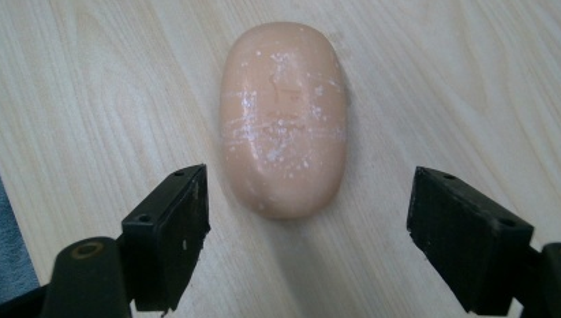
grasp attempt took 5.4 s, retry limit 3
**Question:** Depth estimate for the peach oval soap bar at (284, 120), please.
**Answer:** roughly 12.6cm

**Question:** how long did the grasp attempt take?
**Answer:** The grasp attempt took 5.4 s.

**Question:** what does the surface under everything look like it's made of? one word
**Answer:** Wood

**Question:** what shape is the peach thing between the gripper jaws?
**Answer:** Rounded oval

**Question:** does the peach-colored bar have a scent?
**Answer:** Can't tell its scent from a photo.

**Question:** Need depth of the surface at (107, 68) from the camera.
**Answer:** roughly 15.8cm

